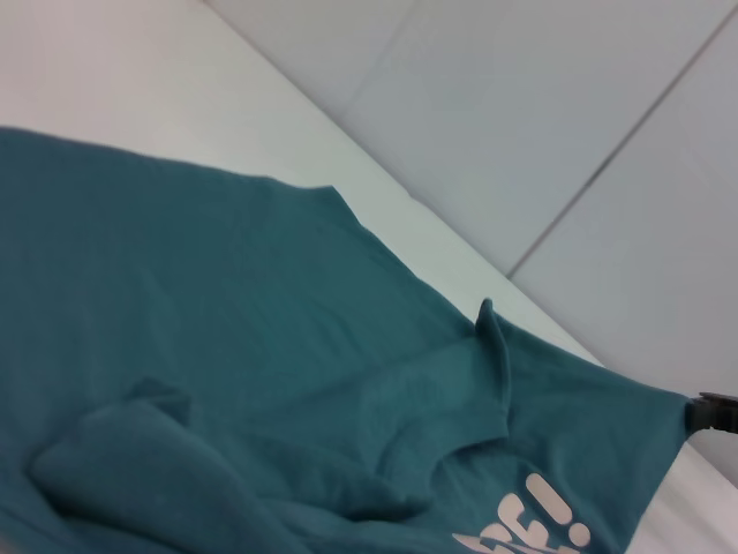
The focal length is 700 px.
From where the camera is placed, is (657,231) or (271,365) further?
(657,231)

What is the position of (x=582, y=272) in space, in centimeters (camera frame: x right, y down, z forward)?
(29.5, -1.1, 94.0)

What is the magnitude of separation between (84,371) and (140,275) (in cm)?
9.9

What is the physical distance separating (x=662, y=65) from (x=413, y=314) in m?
0.53

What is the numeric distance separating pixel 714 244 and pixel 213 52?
714 millimetres

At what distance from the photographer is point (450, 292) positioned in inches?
30.41

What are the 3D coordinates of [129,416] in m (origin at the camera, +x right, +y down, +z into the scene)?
(-0.097, 0.057, 0.298)

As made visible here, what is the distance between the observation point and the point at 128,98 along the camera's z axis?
0.63 meters

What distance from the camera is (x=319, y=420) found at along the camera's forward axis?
15.46 inches

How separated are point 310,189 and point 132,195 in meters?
0.27

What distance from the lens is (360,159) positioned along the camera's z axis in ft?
3.38

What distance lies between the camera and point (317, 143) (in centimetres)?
94.8

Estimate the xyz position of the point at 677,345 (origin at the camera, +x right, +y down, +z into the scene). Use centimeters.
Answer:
(39.3, 8.0, 88.1)

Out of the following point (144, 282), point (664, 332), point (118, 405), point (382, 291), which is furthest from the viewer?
point (664, 332)

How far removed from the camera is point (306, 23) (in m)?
1.18

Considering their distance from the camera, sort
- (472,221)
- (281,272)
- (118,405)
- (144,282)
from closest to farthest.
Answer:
1. (118,405)
2. (144,282)
3. (281,272)
4. (472,221)

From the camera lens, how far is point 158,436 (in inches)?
11.58

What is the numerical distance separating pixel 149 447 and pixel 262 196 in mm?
367

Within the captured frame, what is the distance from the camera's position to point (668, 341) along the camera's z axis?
2.910ft

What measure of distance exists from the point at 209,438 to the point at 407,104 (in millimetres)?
834

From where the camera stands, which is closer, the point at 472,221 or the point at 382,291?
the point at 382,291

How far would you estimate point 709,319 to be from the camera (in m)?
0.86

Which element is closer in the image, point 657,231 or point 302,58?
point 657,231
